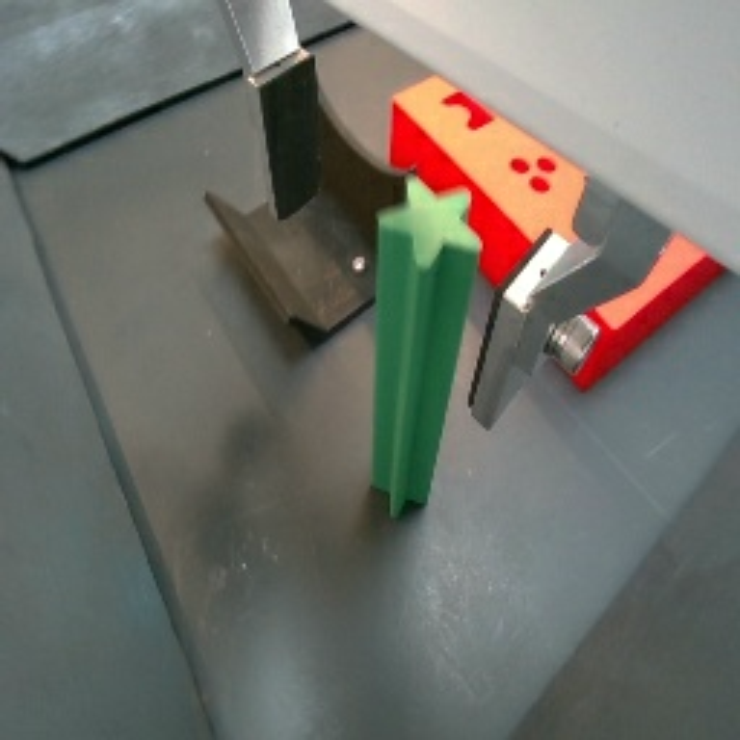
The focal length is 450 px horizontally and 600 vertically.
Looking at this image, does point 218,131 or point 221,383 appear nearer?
point 221,383

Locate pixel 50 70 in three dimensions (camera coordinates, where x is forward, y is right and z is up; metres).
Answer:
(0.416, -0.290, 0.209)

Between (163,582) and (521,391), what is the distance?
23.5 centimetres

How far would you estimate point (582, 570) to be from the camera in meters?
0.248

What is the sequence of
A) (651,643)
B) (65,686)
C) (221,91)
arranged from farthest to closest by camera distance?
(221,91) → (651,643) → (65,686)

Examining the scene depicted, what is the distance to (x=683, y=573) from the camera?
0.224 m

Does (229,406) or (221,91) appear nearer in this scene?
(229,406)

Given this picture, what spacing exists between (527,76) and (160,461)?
0.268 meters

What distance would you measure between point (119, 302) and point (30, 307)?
0.055 metres

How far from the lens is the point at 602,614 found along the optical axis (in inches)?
9.34

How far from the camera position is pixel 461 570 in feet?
0.816

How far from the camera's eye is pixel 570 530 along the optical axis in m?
0.259

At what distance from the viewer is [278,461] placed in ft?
0.915

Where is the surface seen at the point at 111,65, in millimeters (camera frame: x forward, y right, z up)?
(436, -244, 223)

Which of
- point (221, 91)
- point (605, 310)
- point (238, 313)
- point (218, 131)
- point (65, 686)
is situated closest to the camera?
point (65, 686)

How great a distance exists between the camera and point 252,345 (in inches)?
12.58

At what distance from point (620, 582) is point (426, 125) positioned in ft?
0.892

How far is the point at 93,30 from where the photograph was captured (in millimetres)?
430

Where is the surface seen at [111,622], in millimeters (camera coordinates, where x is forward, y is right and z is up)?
(208, -117, -89)

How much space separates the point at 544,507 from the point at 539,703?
8.0 centimetres

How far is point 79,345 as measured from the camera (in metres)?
0.320

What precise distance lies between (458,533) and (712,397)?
0.193 meters

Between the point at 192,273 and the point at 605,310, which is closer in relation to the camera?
the point at 605,310
